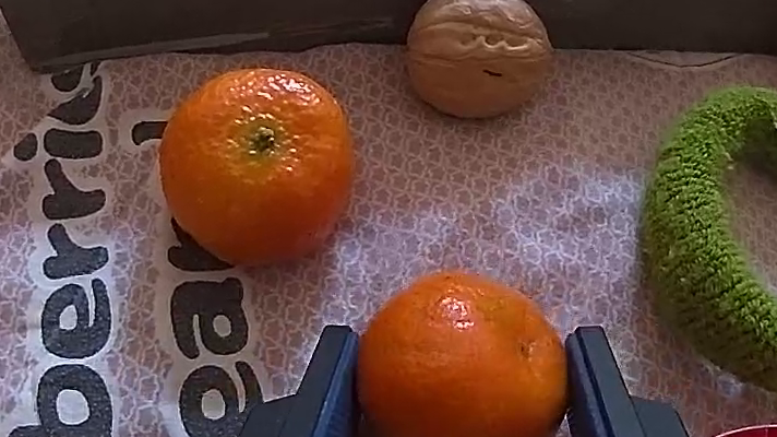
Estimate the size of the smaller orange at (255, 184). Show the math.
True span: about 3.8 cm
Endpoints: (255, 69), (255, 263)
Span in the image = 263 - 69 = 194 px
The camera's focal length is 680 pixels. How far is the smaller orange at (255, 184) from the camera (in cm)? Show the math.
Distance from the camera = focal length * true span / span in the image = 680 * 3.8 / 194 = 13.3 cm
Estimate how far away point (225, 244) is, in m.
0.123
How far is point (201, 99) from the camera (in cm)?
12.3
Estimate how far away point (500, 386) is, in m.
0.101
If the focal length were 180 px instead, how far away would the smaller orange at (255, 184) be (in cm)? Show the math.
Distance from the camera = focal length * true span / span in the image = 180 * 3.8 / 194 = 3.5 cm
